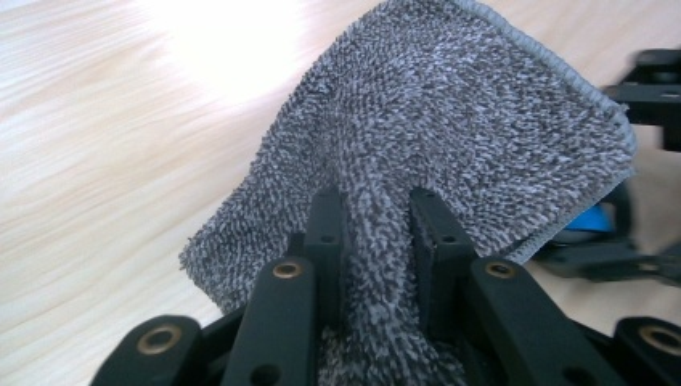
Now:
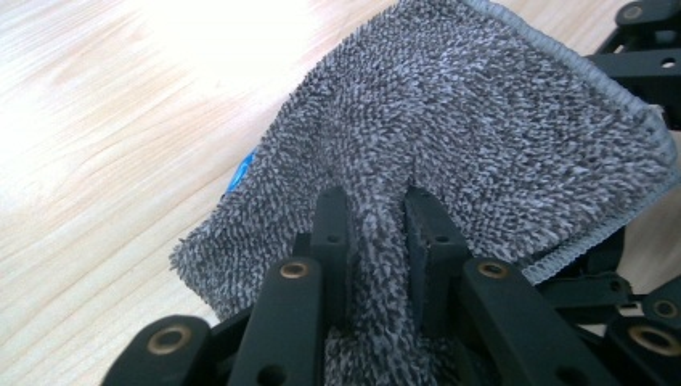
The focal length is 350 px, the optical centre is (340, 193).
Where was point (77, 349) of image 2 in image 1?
[172, 283]
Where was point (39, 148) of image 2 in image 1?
[131, 113]
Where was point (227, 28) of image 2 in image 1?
[298, 34]
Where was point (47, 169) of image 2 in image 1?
[138, 131]
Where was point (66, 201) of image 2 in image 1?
[157, 160]
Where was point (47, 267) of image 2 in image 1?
[141, 213]
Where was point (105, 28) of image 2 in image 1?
[188, 19]
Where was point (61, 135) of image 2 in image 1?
[151, 104]
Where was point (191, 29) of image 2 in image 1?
[267, 31]
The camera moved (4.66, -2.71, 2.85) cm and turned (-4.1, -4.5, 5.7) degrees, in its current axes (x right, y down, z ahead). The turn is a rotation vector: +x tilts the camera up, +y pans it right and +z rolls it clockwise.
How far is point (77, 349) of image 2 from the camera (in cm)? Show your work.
Match in image 1: (172, 283)
Lens distortion: small
With the camera's turn undone = (172, 283) rotated by (4.1, 4.5, -5.7) degrees = (215, 268)
Shift in x = 215 - 77 = 138 px
Pixels from centre = 215 - 340 = -125 px
Depth = (focal length × move right - pixels from centre × move ahead) / shift = (350 × 4.66 - (-125) × 2.85) / 138 = (1631 - (-356.25)) / 138 = 1987.25 / 138 = 14.4 cm
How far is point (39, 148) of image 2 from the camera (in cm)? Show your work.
Match in image 1: (131, 113)
Lens distortion: small
With the camera's turn undone = (131, 113) rotated by (4.1, 4.5, -5.7) degrees = (156, 110)
Shift in x = 156 - 39 = 117 px
Pixels from centre = 156 - 340 = -184 px
Depth = (focal length × move right - pixels from centre × move ahead) / shift = (350 × 4.66 - (-184) × 2.85) / 117 = (1631 - (-524.4)) / 117 = 2155.4 / 117 = 18.4 cm
